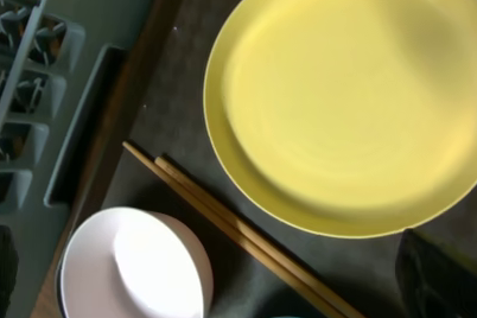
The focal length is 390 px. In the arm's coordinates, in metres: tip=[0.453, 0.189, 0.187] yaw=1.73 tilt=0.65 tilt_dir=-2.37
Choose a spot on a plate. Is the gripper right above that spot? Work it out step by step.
Plate: at (361, 87)
Where the gripper would land: (311, 194)
Error right in the picture ≈ 0.034 m
Error up in the picture ≈ 0.073 m
Picture right, in the arm's axes = (cos(yaw), sin(yaw)) = (cos(1.73), sin(1.73)) = (-0.159, 0.987)
Picture up, in the arm's axes = (-sin(yaw), cos(yaw)) = (-0.987, -0.159)
Move = error right · picture right + error up · picture up = 0.034 · (-0.159, 0.987) + 0.073 · (-0.987, -0.159) = (-0.077, 0.022) m
New position = tip + move = (0.453, 0.189) + (-0.077, 0.022) = (0.376, 0.211) m
Distance to move = √((-0.077)² + 0.022²) = 0.080 m
Lined up (within 0.02 m)? 0.080 ≥ 0.02, so no
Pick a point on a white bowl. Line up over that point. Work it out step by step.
White bowl: at (137, 272)
Where the gripper would land: (311, 194)
Error right in the picture ≈ -0.142 m
Error up in the picture ≈ -0.070 m
Picture right, in the arm's axes = (cos(yaw), sin(yaw)) = (cos(1.73), sin(1.73)) = (-0.159, 0.987)
Picture up, in the arm's axes = (-sin(yaw), cos(yaw)) = (-0.987, -0.159)
Move = error right · picture right + error up · picture up = -0.142 · (-0.159, 0.987) + (-0.070) · (-0.987, -0.159) = (0.092, -0.129) m
New position = tip + move = (0.453, 0.189) + (0.092, -0.129) = (0.545, 0.060) m
Distance to move = √(0.092² + (-0.129)²) = 0.158 m
Lined up before moving (within 0.02 m)? 0.158 ≥ 0.02, so no
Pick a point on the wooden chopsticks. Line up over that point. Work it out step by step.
Wooden chopsticks: at (229, 223)
Where the gripper would land: (311, 194)
Error right in the picture ≈ -0.061 m
Error up in the picture ≈ -0.025 m
Picture right, in the arm's axes = (cos(yaw), sin(yaw)) = (cos(1.73), sin(1.73)) = (-0.159, 0.987)
Picture up, in the arm's axes = (-sin(yaw), cos(yaw)) = (-0.987, -0.159)
Move = error right · picture right + error up · picture up = -0.061 · (-0.159, 0.987) + (-0.025) · (-0.987, -0.159) = (0.034, -0.056) m
New position = tip + move = (0.453, 0.189) + (0.034, -0.056) = (0.487, 0.133) m
Distance to move = √(0.034² + (-0.056)²) = 0.066 m
Lined up before moving (within 0.02 m)? 0.066 ≥ 0.02, so no
